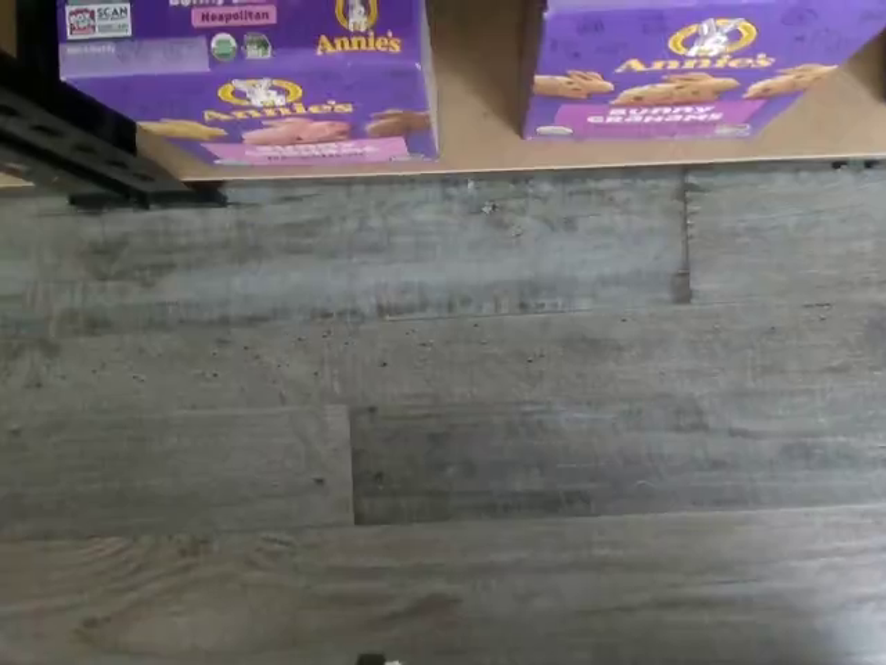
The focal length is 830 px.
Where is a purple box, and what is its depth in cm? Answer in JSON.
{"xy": [247, 82], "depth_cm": 33.0}
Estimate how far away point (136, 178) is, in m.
0.506
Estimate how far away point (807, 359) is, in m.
0.574
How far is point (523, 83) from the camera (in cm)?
46.4
